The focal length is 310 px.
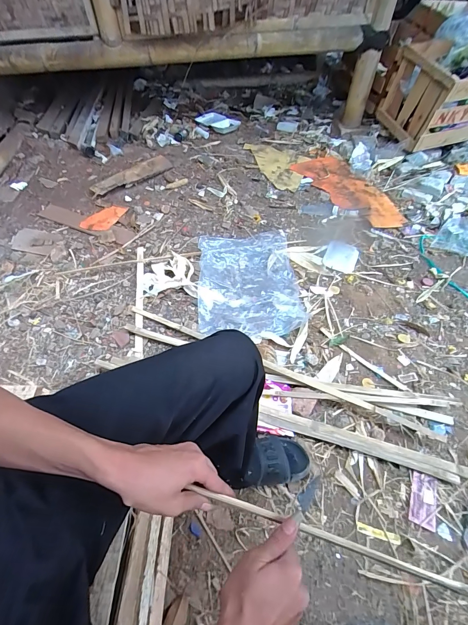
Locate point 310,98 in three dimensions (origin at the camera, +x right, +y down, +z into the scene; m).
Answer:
(0.497, -1.382, 2.020)

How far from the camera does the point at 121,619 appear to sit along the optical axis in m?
0.40

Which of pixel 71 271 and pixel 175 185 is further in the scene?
pixel 175 185

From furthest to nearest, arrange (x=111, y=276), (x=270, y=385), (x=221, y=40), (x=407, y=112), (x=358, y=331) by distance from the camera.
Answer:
(x=407, y=112)
(x=221, y=40)
(x=111, y=276)
(x=358, y=331)
(x=270, y=385)

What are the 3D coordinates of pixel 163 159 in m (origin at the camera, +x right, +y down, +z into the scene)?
(-0.378, -0.818, 1.673)

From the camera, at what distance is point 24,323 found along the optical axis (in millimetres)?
1041

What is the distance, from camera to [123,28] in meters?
1.39

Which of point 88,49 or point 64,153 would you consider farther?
point 64,153

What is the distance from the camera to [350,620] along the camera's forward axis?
607 mm

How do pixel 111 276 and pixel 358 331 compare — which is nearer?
pixel 358 331

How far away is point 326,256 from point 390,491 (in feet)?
2.65

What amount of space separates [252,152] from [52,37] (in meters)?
1.03

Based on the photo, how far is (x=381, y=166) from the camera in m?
1.56

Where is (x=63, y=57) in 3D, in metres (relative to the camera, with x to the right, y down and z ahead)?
(-0.785, -1.169, 1.433)

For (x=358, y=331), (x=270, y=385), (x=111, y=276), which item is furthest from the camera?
(x=111, y=276)

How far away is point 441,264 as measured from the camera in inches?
48.48

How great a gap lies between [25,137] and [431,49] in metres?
2.10

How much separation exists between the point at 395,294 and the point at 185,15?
1.40m

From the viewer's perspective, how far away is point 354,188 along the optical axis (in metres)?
1.49

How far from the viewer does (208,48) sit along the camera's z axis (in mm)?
1386

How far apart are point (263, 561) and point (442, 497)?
0.64m

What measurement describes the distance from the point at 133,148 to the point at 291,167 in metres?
0.91

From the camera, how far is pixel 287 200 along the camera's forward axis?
4.923 feet
